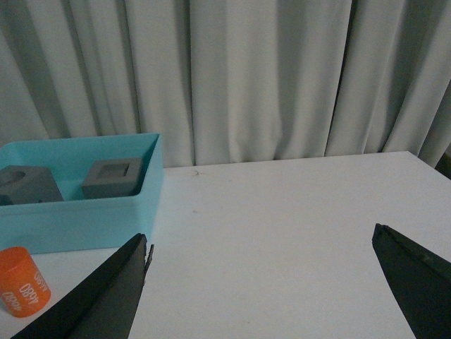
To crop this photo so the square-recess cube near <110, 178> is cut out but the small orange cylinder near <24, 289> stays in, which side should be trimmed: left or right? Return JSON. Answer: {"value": "right"}
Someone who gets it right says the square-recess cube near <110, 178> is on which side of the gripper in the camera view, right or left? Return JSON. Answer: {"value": "left"}
